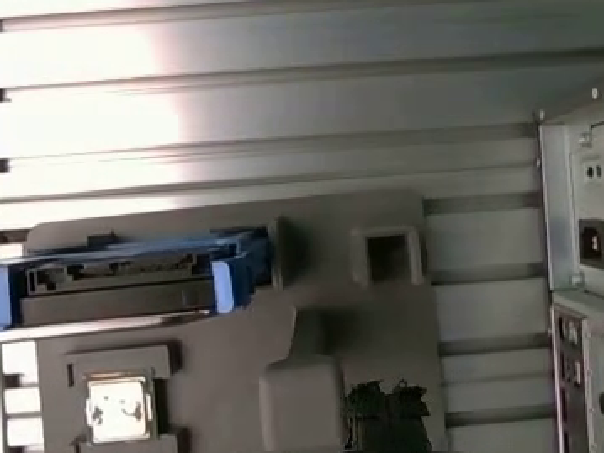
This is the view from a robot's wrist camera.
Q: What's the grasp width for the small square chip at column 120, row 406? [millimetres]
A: 36
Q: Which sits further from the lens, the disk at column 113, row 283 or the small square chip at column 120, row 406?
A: small square chip
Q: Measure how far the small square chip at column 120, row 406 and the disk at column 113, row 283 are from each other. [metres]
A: 0.161
